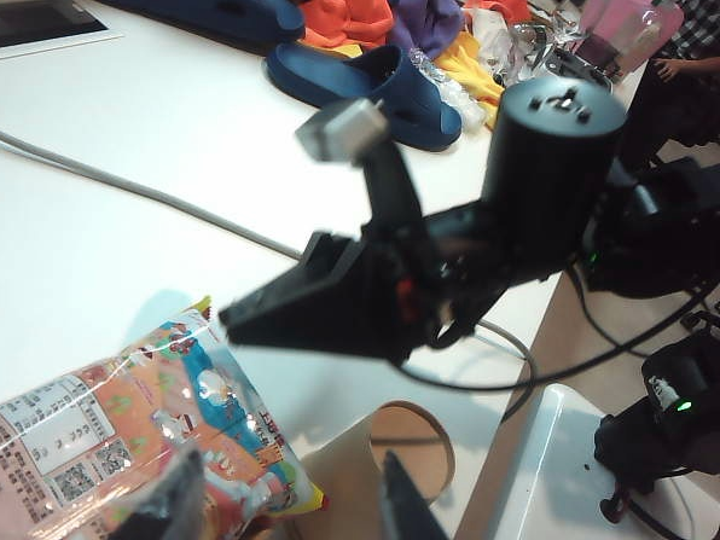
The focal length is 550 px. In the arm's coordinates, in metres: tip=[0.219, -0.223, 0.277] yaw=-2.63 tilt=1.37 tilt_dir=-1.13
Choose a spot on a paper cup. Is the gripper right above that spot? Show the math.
Paper cup: at (412, 445)
Where the gripper would land: below the picture
Error right in the picture ≈ 0.106 m
Error up in the picture ≈ 0.110 m
Picture right, in the arm's axes = (cos(yaw), sin(yaw)) = (cos(-2.63), sin(-2.63)) = (-0.872, -0.490)
Picture up, in the arm's axes = (-sin(yaw), cos(yaw)) = (0.490, -0.872)
Move = error right × picture right + error up × picture up = 0.106 × (-0.872, -0.490) + 0.110 × (0.490, -0.872) = (-0.039, -0.148) m
Target = tip + move = (0.219, -0.223) + (-0.039, -0.148) = (0.180, -0.371) m
Length of the move = √((-0.039)² + (-0.148)²) = 0.153 m
Lined up (within 0.02 m)? 0.153 ≥ 0.02, so no
